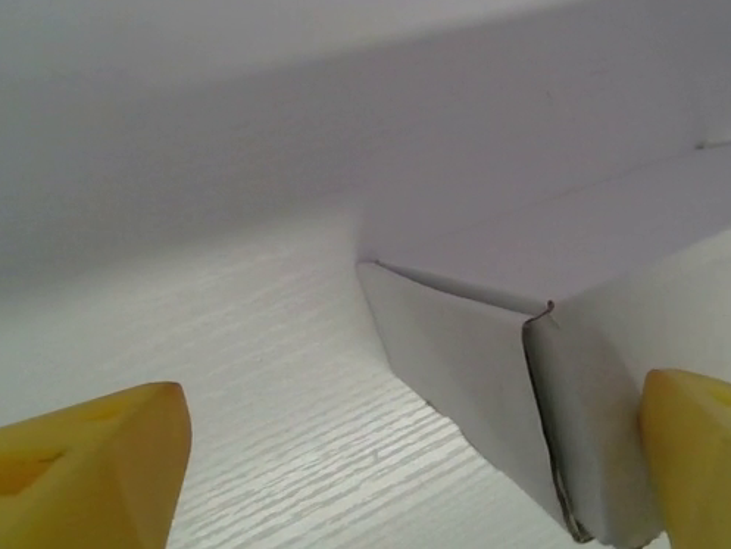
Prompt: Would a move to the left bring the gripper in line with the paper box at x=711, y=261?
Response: No

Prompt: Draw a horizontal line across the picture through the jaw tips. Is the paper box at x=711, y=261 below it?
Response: No

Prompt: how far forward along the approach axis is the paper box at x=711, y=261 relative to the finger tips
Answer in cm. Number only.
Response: 1.7

